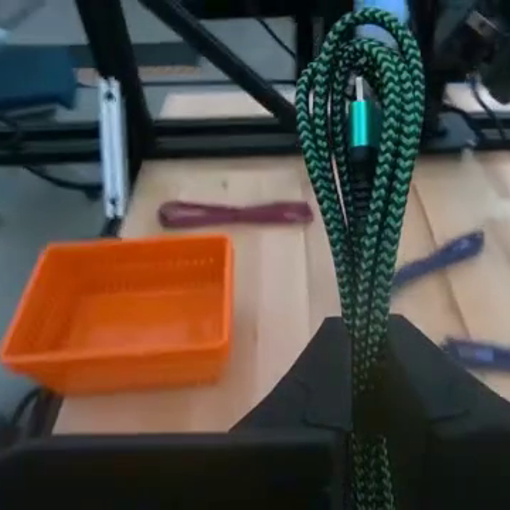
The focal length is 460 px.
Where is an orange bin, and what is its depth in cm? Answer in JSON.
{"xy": [122, 323], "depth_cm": 38.8}
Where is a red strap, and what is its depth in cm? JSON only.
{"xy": [182, 214], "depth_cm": 49.5}
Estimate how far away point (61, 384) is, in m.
0.331
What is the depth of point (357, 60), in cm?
10.0
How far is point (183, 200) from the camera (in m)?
0.530
